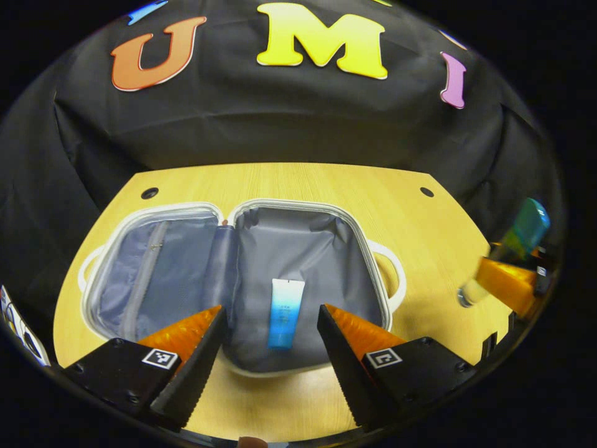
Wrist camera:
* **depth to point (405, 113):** 0.425 m
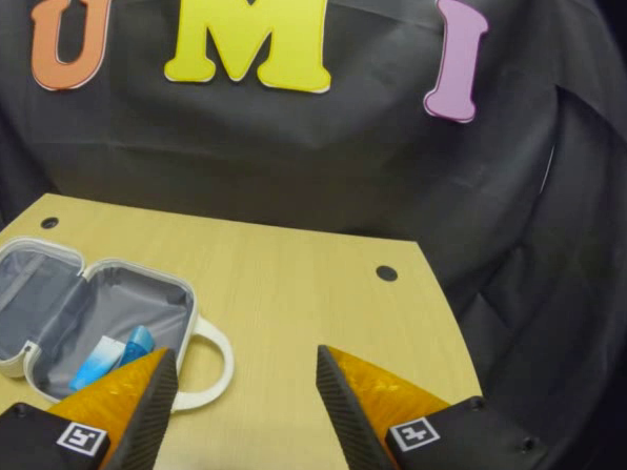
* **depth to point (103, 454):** 0.059 m
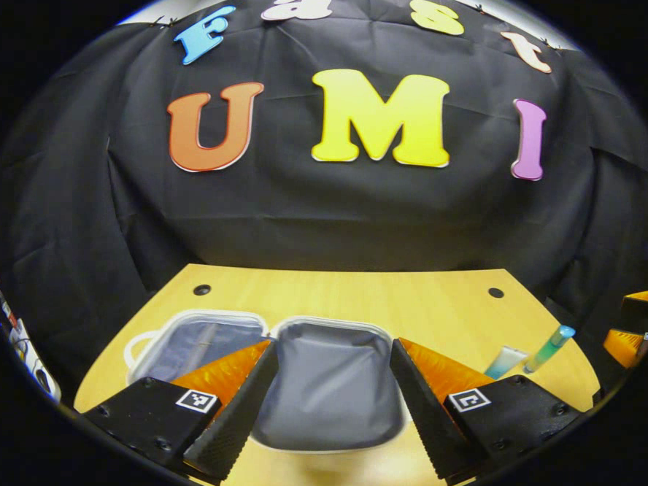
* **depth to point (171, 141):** 0.491 m
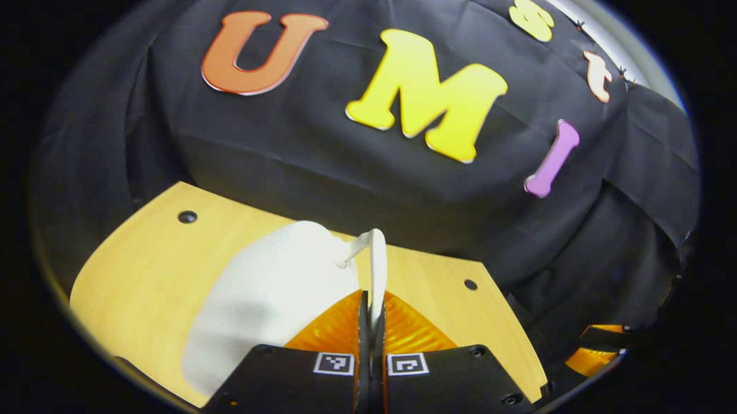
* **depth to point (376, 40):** 0.348 m
